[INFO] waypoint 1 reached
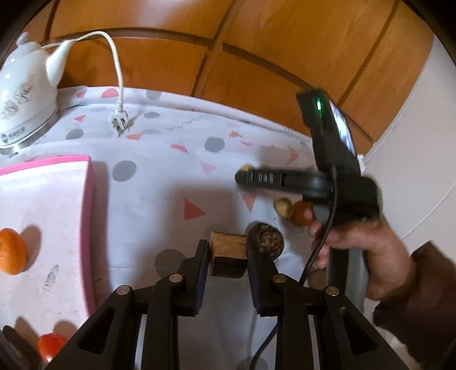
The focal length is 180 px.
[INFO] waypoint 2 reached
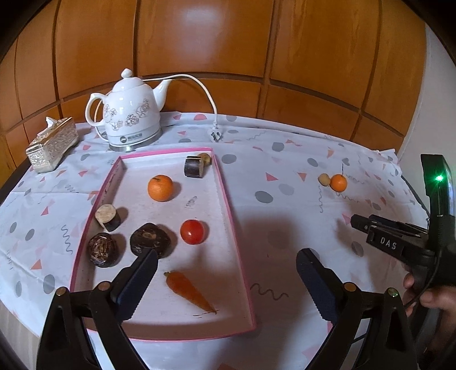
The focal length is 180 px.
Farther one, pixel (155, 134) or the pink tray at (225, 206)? pixel (155, 134)
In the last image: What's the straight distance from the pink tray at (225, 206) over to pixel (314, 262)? approx. 0.150 meters
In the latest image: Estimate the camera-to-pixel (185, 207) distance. approx. 0.248 meters
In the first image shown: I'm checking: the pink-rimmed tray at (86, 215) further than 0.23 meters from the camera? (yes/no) no
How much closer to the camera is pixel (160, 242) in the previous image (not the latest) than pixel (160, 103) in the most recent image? 0.222 meters
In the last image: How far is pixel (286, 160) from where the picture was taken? approx. 0.392 meters
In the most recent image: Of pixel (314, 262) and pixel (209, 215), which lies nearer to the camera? pixel (314, 262)
